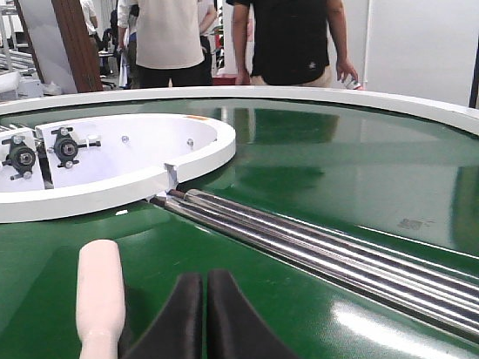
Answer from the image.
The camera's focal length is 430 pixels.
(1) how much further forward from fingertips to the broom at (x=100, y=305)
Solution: About 17.4 cm, forward only.
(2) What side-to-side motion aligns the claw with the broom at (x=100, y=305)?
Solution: 7.3 cm to the left, more or less.
